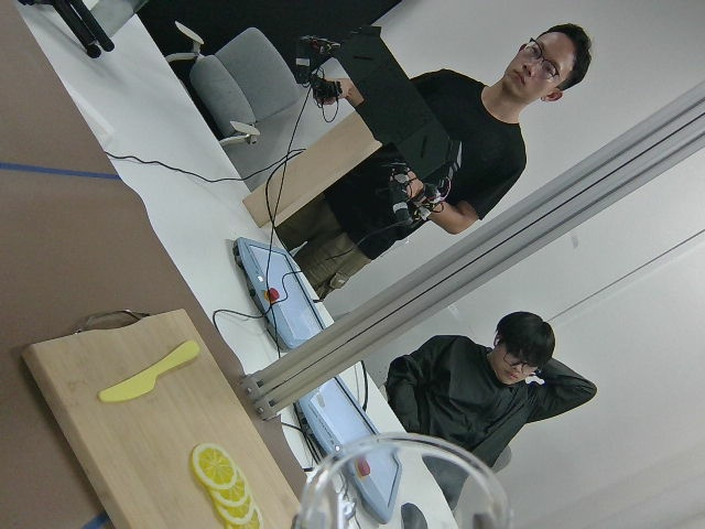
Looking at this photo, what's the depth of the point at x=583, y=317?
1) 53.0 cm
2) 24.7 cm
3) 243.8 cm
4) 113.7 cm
3
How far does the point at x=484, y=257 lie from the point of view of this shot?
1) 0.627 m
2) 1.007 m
1
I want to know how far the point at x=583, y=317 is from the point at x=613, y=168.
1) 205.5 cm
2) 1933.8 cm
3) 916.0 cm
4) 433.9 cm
1
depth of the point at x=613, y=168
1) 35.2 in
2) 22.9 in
2
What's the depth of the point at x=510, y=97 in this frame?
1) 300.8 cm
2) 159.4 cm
2
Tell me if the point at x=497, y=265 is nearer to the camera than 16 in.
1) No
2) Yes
1
